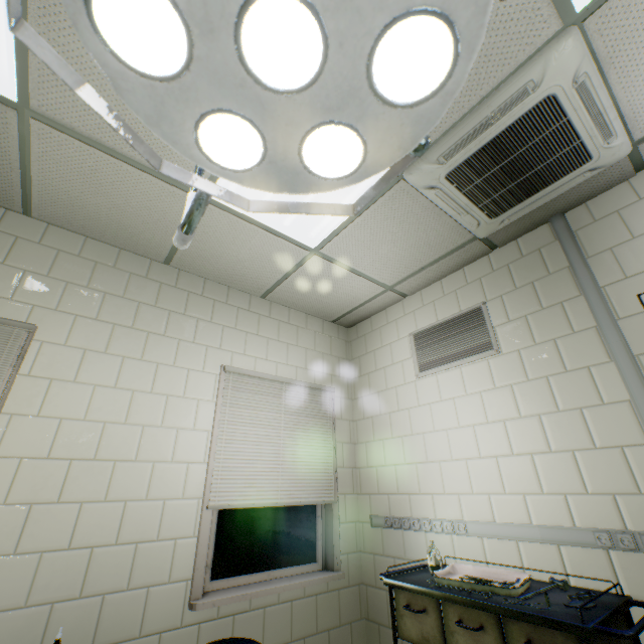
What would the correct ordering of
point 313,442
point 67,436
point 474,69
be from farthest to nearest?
point 313,442 → point 67,436 → point 474,69

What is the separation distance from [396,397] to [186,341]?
2.13m

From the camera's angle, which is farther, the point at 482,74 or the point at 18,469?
the point at 18,469

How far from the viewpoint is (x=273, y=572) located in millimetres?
2711

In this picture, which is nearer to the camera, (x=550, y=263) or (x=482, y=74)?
(x=482, y=74)

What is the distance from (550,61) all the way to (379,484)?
3.37m

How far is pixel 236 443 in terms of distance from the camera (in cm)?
278

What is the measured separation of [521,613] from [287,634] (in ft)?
6.33

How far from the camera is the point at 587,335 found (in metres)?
2.20

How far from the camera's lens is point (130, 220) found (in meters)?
2.52

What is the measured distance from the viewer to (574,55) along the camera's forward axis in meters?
1.55

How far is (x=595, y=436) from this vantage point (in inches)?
79.7

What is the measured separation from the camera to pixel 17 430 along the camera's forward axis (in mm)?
2010

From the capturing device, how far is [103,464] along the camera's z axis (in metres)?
2.21

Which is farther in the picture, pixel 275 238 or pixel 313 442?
pixel 313 442

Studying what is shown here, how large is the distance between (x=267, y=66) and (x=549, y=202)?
2.68 m

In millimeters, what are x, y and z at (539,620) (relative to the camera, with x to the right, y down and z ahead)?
(947, 1298, 1400)

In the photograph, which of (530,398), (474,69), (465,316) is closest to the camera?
(474,69)

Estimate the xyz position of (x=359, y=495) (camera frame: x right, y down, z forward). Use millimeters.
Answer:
(396, 1819, 3375)

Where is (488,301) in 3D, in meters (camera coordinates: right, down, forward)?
(1.46, -0.18, 2.83)

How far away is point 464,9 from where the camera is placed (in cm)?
45

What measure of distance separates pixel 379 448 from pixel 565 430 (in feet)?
5.48

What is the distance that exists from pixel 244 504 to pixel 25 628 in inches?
51.8
